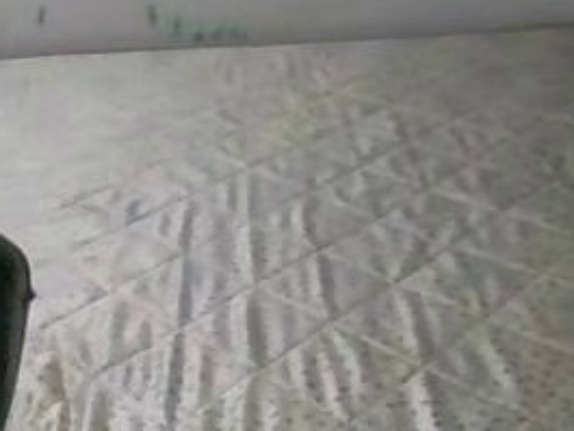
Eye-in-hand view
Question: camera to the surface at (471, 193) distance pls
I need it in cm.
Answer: 102.8 centimeters

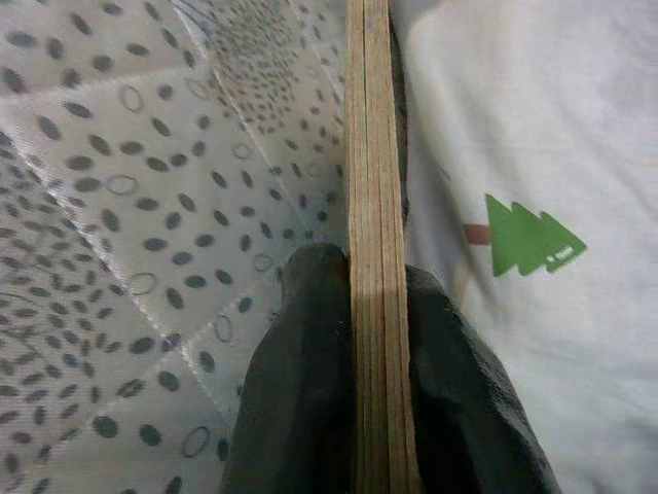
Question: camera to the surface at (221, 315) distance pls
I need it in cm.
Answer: 16.5 centimeters

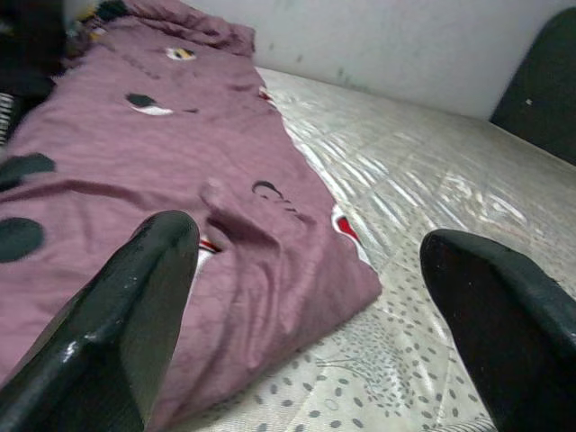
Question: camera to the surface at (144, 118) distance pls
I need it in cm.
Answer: 61.8 centimeters

